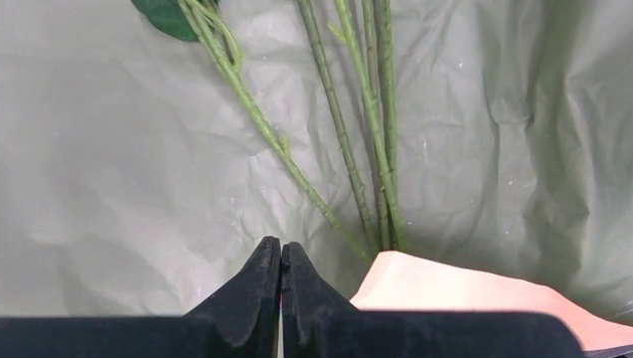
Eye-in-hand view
Prompt: Which object lies further away from the lens, the surface at (432, 248) or the surface at (618, 26)?
Response: The surface at (432, 248)

Prompt: Measure how far the surface at (548, 50) and the surface at (432, 248) are from each other.
Response: ~14.4 centimeters

Prompt: Report the depth value at the surface at (548, 50).
Response: ~28.2 centimeters

Prompt: what depth is the surface at (421, 21) at
Response: ~26.7 centimeters

Prompt: Work out how far the surface at (462, 105) is from the surface at (618, 26).
Response: ~8.6 centimeters

